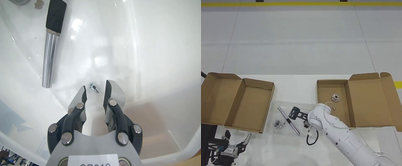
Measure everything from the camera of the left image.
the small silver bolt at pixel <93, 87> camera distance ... 15 cm.
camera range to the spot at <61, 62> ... 13 cm.
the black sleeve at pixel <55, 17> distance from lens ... 9 cm.
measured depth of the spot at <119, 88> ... 10 cm.
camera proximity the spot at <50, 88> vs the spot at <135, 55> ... The spot at <135, 55>.
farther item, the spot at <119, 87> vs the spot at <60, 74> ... The spot at <60, 74>.
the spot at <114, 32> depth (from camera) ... 10 cm.
